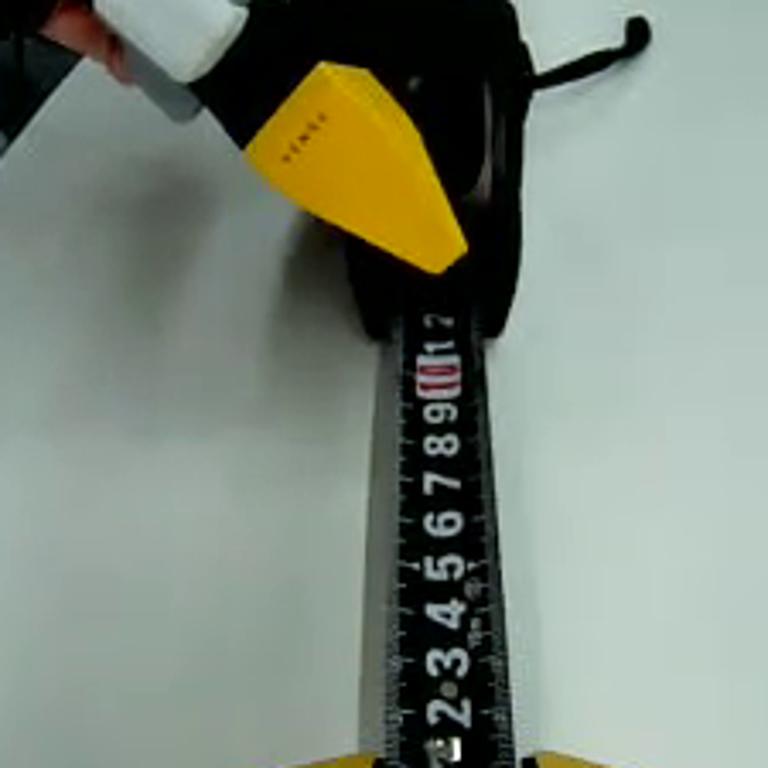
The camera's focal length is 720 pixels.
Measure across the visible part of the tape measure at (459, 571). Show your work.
Physical size ≈ 2.0 cm
Edge pixels: (394, 571), (500, 571)
Apparent size = 500 − 394 = 106 px
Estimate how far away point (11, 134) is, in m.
0.299
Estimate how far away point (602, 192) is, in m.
0.249
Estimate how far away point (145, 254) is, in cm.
23.3
